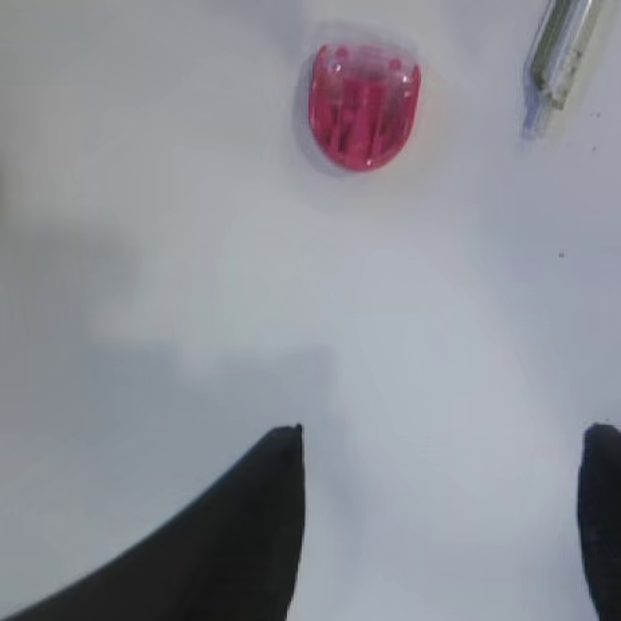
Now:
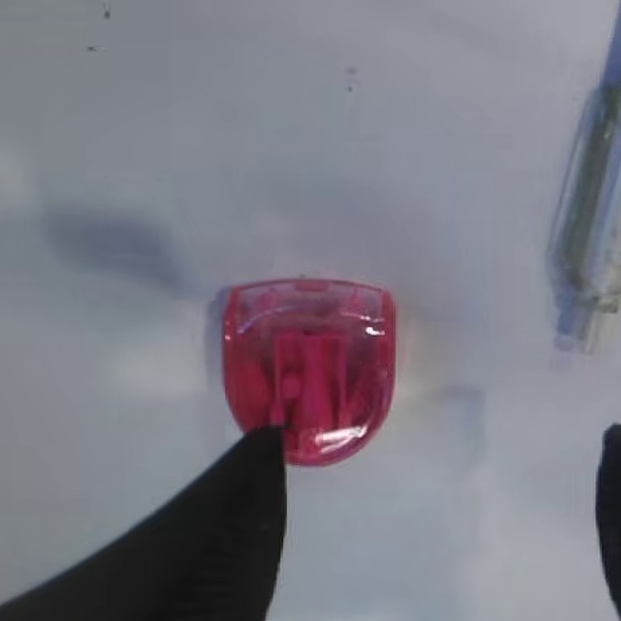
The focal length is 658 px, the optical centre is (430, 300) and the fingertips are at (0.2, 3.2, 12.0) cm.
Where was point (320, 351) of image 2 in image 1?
[370, 96]
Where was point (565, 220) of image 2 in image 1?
[540, 40]
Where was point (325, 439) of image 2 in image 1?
[362, 155]
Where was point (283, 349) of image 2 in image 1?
[348, 90]
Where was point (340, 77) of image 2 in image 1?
out of view
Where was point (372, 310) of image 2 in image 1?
[406, 75]
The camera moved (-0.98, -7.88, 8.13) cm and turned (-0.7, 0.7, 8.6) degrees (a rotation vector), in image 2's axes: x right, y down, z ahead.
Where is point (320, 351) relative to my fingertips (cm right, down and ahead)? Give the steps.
In image 1: (370, 96)
Lens distortion: small
With the camera's turn undone = (370, 96) rotated by (0.7, -0.7, -8.6) degrees = (331, 99)
Parallax in y = 99 - 351 = -252 px
Pixels from centre = 99 - 300 = -201 px
Depth = (focal length · move down - pixels from centre · move ahead) / parallax = (658 · (-7.88) - (-201) · 8.13) / (-252) = (-5185.04 - (-1634.13)) / (-252) = -3550.91 / (-252) = 14.1 cm
Right of the camera = (x - centre x) · depth / focal length = (320 - 430) · 14.1 / 658 = -2.4 cm
Down from the camera = (y - centre y) · depth / focal length = (351 - 300) · 14.1 / 658 = 1.1 cm
Offset = (right, down, depth) - fingertips = (-2.4, 1.1, 14.1) - (0.2, 3.2, 12.0) = (-2.6, -2.1, 2.1) cm
Between the fingers? no
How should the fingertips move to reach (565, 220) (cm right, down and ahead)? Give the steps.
In image 1: (540, 40)
Lens distortion: small
With the camera's turn undone = (540, 40) rotated by (0.7, -0.7, -8.6) degrees = (491, 18)
Parallax in y = 18 - 220 = -202 px
Pixels from centre = 18 - 300 = -282 px
Depth = (focal length · move down - pixels from centre · move ahead) / parallax = (658 · (-7.88) - (-282) · 8.13) / (-202) = (-5185.04 - (-2292.66)) / (-202) = -2892.38 / (-202) = 14.3 cm
Right of the camera = (x - centre x) · depth / focal length = (565 - 430) · 14.3 / 658 = 2.9 cm
Down from the camera = (y - centre y) · depth / focal length = (220 - 300) · 14.3 / 658 = -1.7 cm
Offset = (right, down, depth) - fingertips = (2.9, -1.7, 14.3) - (0.2, 3.2, 12.0) = (2.7, -4.9, 2.3) cm
Between the fingers? no
